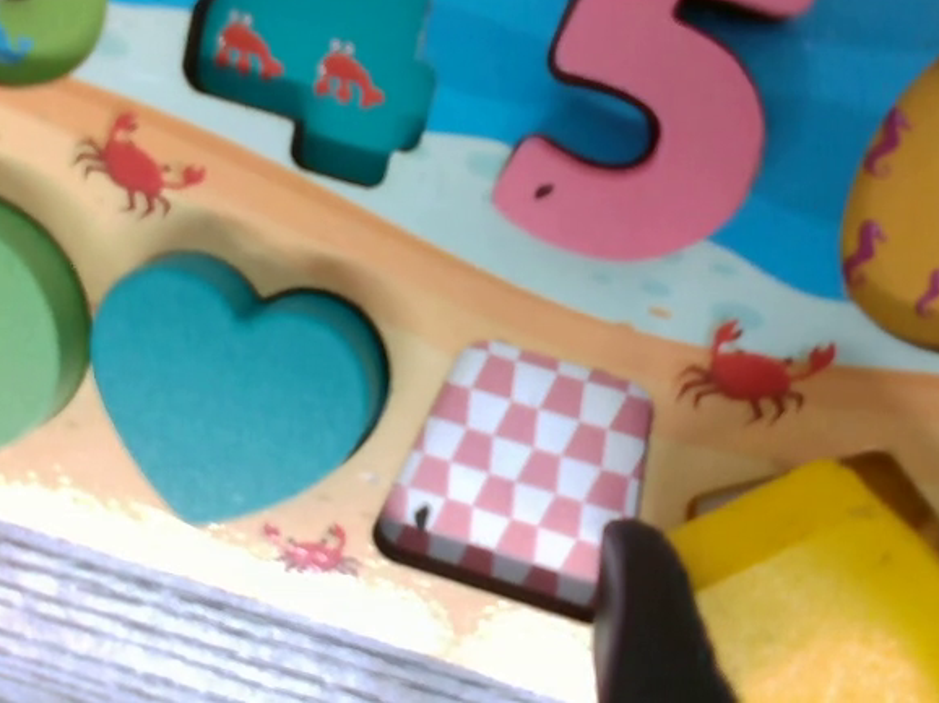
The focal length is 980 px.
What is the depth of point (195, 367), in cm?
12.3
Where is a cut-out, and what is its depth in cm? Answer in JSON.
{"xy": [241, 395], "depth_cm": 12.3}
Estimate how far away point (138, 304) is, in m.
0.122
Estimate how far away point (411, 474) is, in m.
0.128
